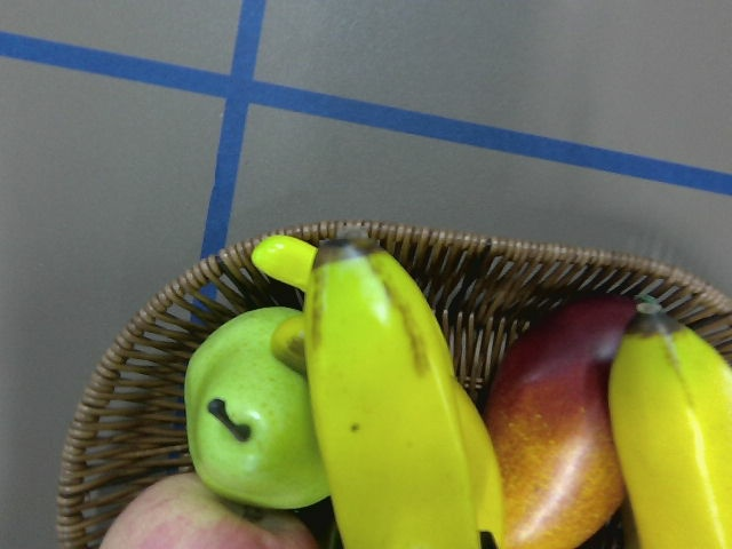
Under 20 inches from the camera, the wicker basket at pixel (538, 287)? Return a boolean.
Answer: true
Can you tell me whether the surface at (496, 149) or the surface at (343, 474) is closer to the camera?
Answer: surface at (343, 474)
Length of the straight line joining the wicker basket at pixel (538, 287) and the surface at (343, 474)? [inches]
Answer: 5.4
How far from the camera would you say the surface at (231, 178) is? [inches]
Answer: 9.4
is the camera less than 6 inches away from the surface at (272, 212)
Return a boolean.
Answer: false
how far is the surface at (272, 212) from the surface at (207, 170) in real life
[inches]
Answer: 1.3
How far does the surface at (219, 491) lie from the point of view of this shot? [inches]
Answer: 7.2
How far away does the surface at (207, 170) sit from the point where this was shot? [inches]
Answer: 9.3
